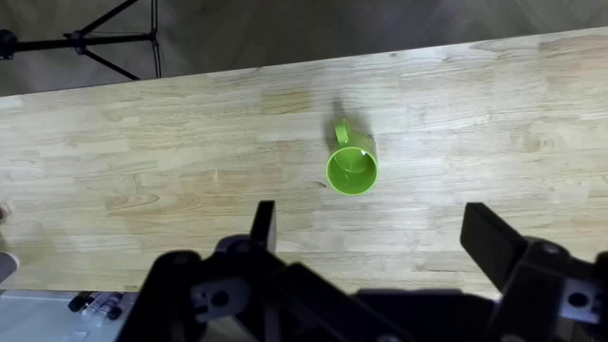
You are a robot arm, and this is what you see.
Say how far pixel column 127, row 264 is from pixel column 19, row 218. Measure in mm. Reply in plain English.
The 3D distance between pixel column 127, row 264 and pixel column 19, row 218 comes to 289 mm.

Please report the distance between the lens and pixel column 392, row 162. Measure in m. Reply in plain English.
Pixel column 392, row 162 has a depth from the camera of 0.648 m.

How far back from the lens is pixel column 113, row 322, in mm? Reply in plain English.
Looking through the camera, pixel column 113, row 322 is about 1757 mm away.

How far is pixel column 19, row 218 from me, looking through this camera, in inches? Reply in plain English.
Pixel column 19, row 218 lies at roughly 34.0 in from the camera.

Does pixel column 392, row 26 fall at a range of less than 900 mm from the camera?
No.

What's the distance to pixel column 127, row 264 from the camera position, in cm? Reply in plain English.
Pixel column 127, row 264 lies at roughly 86.6 cm from the camera.

